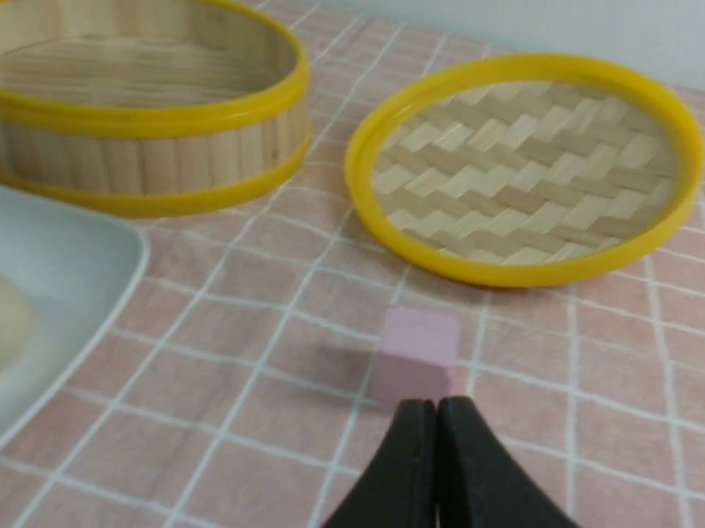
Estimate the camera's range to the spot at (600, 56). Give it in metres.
0.684
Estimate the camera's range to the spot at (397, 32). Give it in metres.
0.705
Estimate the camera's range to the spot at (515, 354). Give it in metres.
0.333
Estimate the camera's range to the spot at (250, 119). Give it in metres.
0.394
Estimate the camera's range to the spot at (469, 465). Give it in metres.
0.088
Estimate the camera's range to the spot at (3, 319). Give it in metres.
0.281
